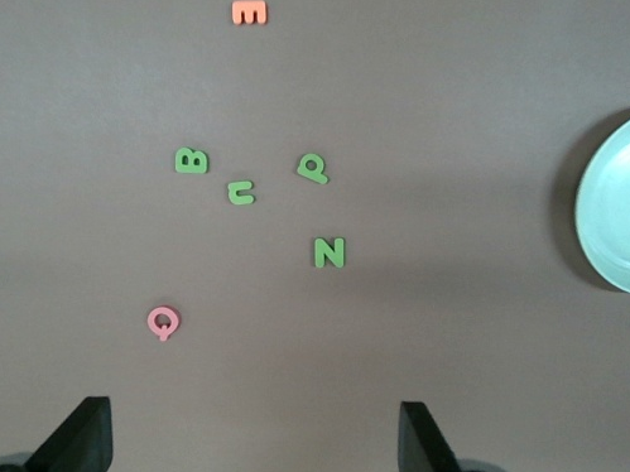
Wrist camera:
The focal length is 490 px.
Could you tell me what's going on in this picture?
Several colourful letter shapes are scattered on a plain grey-brown surface, with part of a pale turquoise dish at the right and two dark gripper fingers at the bottom.
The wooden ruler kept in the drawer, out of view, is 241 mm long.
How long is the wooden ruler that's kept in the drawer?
241 mm
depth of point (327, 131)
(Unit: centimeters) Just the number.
49.7
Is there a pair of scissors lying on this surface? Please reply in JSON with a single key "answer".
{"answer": "no"}
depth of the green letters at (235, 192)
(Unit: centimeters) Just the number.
49.8
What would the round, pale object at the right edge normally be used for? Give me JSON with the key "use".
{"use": "holding or serving food"}
